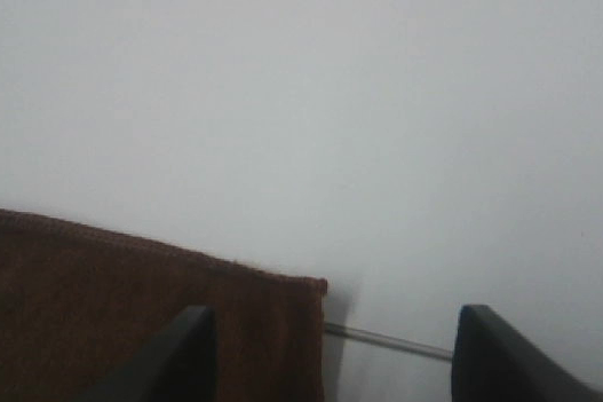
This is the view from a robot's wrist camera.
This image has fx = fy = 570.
What lateral offset separates the dark reddish-brown towel seen at (68, 297) from the gripper's fingertips? Measure in cm.
=> Left by 8 centimeters.
how far ahead along the gripper direction is the dark reddish-brown towel seen at (68, 297)
Measure in cm.
=> 6 centimeters.
